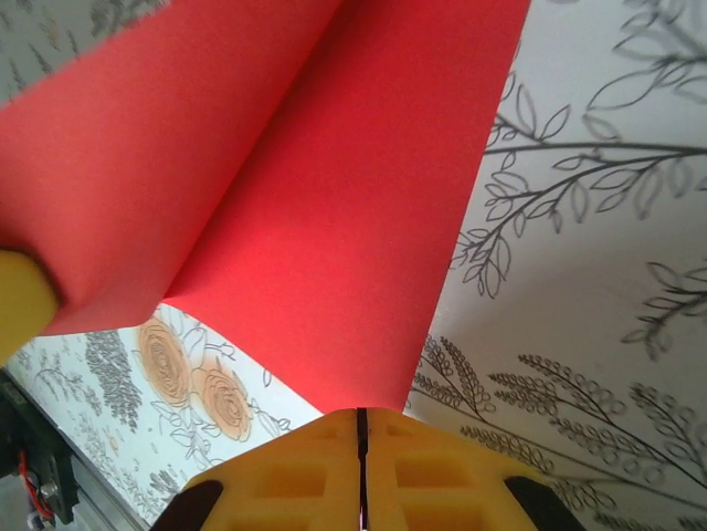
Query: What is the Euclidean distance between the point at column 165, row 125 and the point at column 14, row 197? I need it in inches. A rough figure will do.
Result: around 1 inch
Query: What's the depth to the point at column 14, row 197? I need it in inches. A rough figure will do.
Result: around 3 inches
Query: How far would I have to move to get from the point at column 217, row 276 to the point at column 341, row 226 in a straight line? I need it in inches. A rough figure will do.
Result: around 2 inches
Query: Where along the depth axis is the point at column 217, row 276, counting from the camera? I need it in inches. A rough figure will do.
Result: around 5 inches
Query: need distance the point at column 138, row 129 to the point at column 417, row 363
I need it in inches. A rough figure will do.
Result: around 3 inches
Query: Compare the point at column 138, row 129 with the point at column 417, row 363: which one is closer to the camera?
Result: the point at column 138, row 129
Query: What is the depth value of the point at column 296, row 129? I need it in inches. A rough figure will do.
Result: around 4 inches
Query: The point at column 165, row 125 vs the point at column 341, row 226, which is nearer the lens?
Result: the point at column 165, row 125
